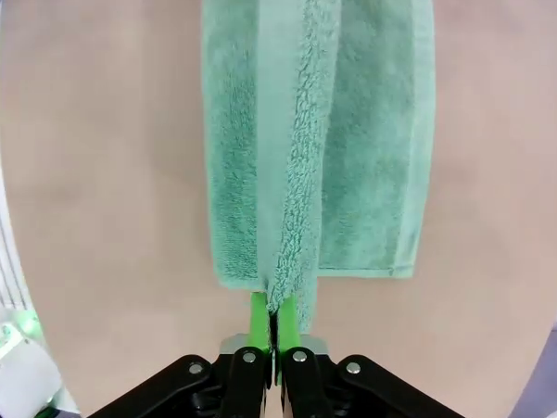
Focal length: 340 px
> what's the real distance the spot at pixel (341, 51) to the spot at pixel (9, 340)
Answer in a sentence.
The spot at pixel (341, 51) and the spot at pixel (9, 340) sit about 61.9 cm from each other.
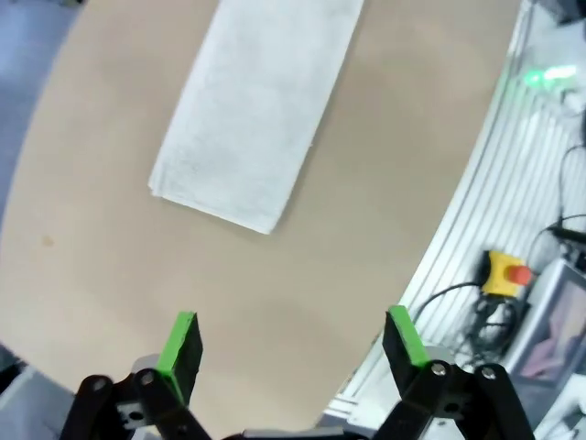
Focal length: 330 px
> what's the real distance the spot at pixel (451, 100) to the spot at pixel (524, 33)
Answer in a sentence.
The spot at pixel (451, 100) and the spot at pixel (524, 33) sit about 40.9 cm from each other.
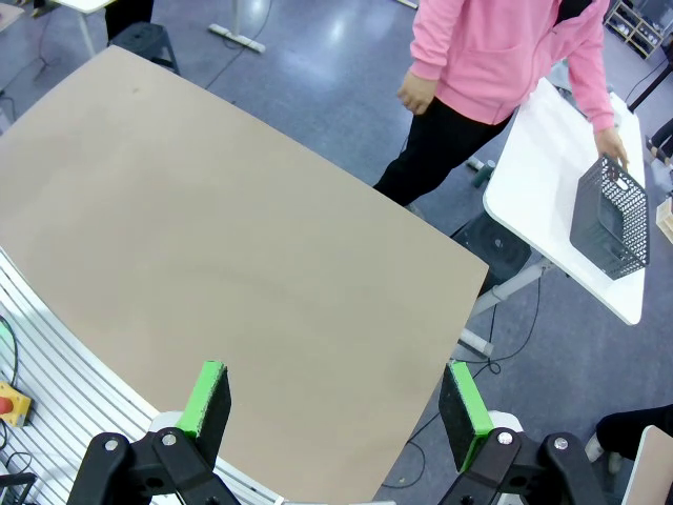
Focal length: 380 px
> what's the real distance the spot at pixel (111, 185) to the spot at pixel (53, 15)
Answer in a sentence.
The spot at pixel (111, 185) and the spot at pixel (53, 15) sit about 320.7 cm from each other.
